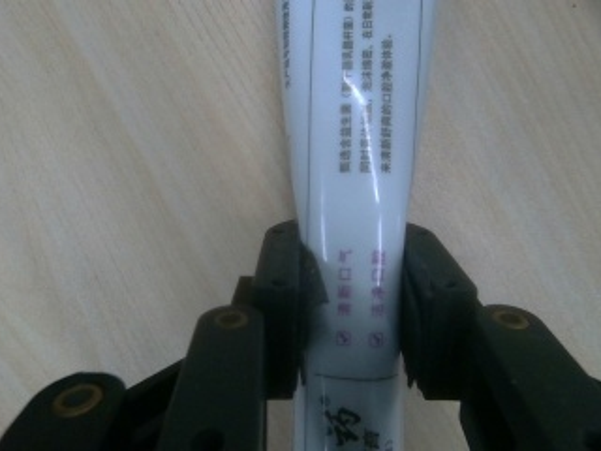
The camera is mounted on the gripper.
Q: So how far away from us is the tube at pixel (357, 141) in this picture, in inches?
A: 3.0 in.
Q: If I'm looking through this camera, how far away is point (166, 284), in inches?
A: 4.8 in.
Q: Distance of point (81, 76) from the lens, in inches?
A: 4.7 in.
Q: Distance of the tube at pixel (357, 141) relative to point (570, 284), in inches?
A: 3.4 in.
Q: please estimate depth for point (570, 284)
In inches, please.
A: 4.6 in.
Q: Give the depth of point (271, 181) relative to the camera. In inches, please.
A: 4.7 in.
